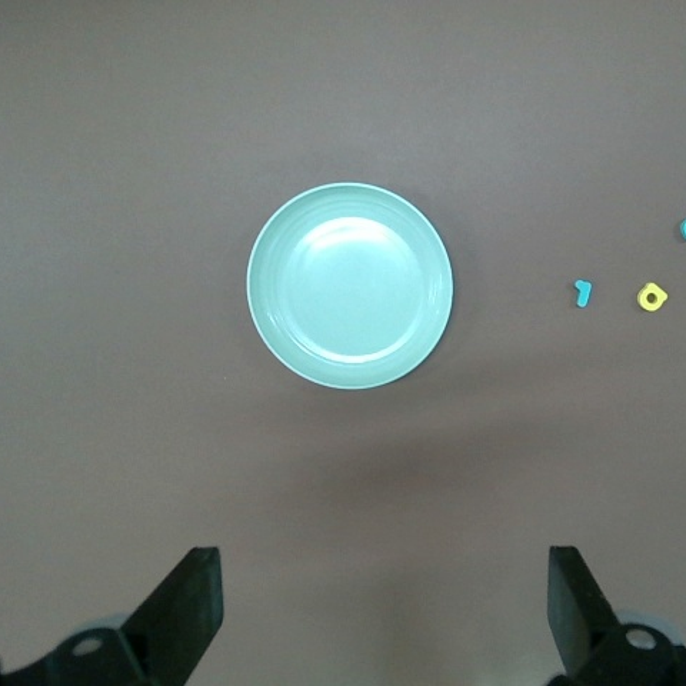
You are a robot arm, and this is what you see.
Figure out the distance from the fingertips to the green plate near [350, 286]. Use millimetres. Looks like 409 millimetres.
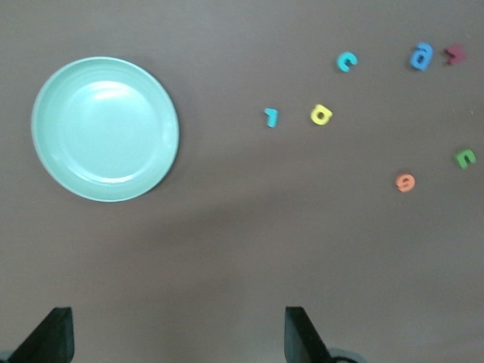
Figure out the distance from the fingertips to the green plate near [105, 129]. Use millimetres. Looks like 387 millimetres.
